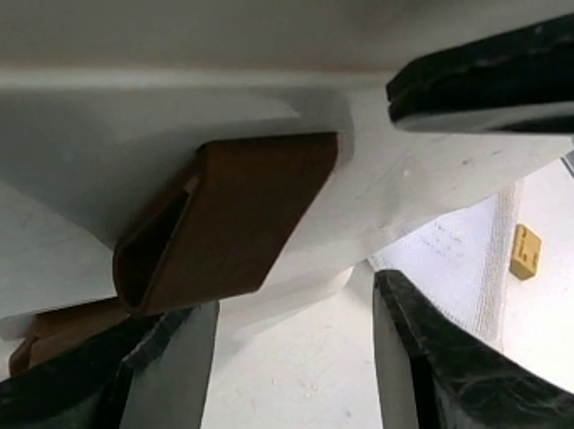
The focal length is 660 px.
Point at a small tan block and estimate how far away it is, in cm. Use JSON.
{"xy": [526, 243], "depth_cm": 44.9}
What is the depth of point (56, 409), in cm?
7.0
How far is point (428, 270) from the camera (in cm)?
39.1
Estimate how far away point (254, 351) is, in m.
0.312
